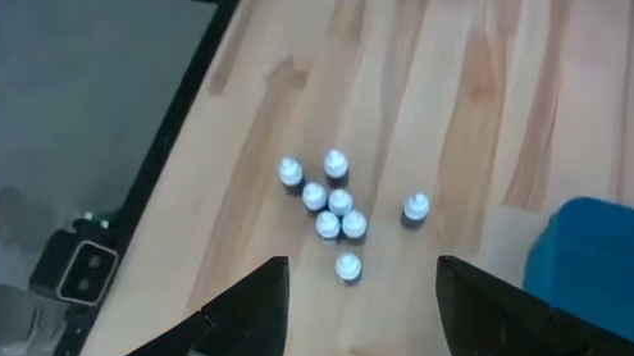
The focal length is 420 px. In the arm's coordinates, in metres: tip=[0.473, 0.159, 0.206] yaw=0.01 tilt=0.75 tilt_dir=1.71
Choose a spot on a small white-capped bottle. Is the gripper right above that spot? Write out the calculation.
Small white-capped bottle: at (290, 170)
Where the gripper would land: (382, 343)
Error right in the image ≈ -0.063 m
Error up in the image ≈ 0.121 m
Image right, in the arm's axes = (cos(yaw), sin(yaw)) = (cos(0.01), sin(0.01)) = (1.000, 0.010)
Image up, in the arm's axes = (-sin(yaw), cos(yaw)) = (-0.010, 1.000)
Move = error right * image right + error up * image up = -0.063 * (1.000, 0.010) + 0.121 * (-0.010, 1.000) = (-0.064, 0.120) m
New position = tip + move = (0.473, 0.159) + (-0.064, 0.120) = (0.409, 0.279) m
Length of the move = sqrt((-0.064)^2 + 0.120^2) = 0.136 m
Lined up (within 0.02 m)? 0.136 >= 0.02, so no
